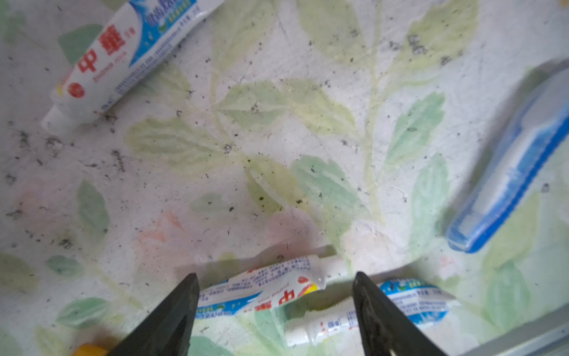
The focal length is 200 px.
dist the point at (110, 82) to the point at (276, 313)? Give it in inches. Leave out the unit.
6.0
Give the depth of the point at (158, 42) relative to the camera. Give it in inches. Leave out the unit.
3.8
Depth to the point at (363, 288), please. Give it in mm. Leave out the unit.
86
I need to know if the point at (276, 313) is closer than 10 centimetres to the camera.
no
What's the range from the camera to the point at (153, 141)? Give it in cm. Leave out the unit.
11.3
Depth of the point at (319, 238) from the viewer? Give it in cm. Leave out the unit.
12.2
